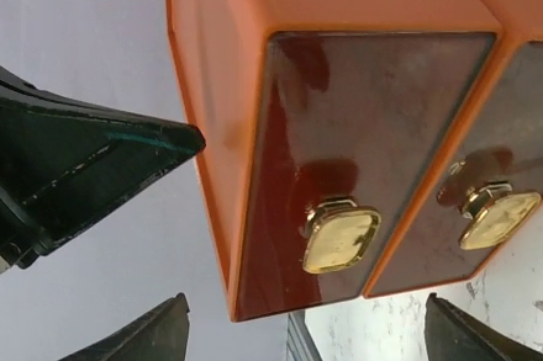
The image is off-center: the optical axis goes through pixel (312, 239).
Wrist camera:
Please report the offset of the gold knob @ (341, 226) from the fingertips as a signed x, y, z triple in millimeters along the camera axes x right, y down, z forward. (12, -25, 28)
